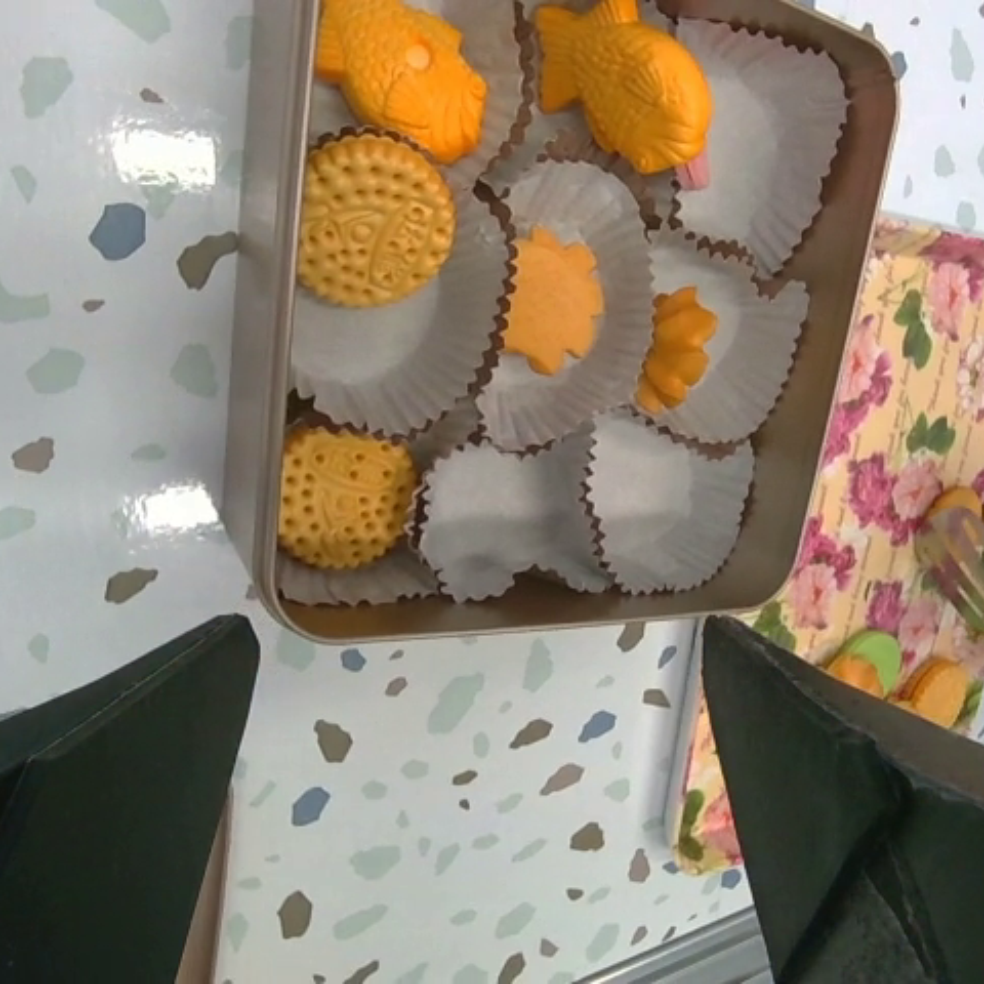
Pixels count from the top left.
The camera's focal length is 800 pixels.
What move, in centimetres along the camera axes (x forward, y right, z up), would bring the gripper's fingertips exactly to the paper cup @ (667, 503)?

[16.6, 6.6, 2.3]

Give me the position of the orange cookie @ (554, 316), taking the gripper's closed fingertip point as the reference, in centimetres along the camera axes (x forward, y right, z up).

[10.7, 1.9, 8.2]

